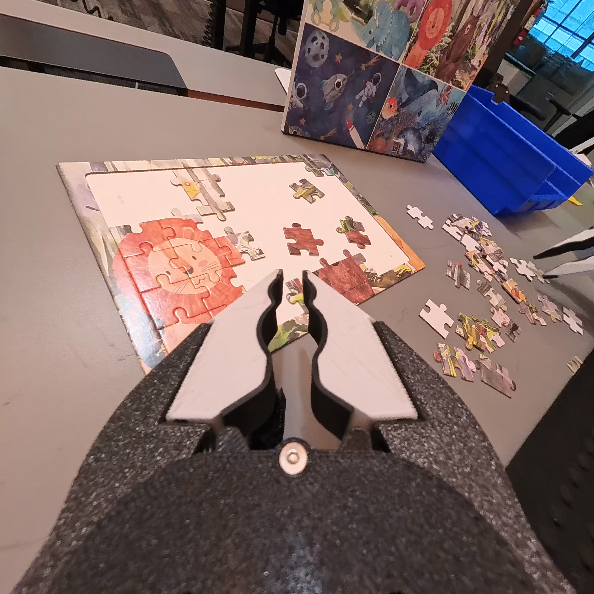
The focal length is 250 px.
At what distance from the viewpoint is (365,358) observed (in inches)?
3.13

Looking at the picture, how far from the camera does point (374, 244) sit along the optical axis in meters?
0.290

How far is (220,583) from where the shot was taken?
0.122 feet

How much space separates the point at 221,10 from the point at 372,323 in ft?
6.557

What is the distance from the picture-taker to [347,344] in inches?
3.34

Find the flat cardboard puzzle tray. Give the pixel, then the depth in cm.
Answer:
[74, 180], 19.8 cm

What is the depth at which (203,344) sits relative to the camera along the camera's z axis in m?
0.085

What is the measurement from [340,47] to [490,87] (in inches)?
25.37

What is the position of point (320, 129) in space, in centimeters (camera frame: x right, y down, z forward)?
(3.4, -24.5, 36.6)

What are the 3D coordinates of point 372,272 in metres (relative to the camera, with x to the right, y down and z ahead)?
(0.080, -0.026, 0.264)

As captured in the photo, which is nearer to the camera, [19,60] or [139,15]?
[19,60]

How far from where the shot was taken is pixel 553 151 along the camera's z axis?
20.13 inches

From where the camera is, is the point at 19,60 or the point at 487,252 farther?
the point at 487,252

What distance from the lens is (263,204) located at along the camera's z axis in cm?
26.0

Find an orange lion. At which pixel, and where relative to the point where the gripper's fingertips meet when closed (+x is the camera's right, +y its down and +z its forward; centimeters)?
(180, 266), offset (-8.9, -0.9, 3.8)

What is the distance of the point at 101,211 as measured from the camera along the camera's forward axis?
0.192 metres

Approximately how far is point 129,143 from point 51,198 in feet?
0.319

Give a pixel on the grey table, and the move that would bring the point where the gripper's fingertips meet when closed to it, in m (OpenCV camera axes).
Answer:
(96,128), offset (-0.190, -0.145, 0.083)

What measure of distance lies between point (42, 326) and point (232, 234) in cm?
14.0
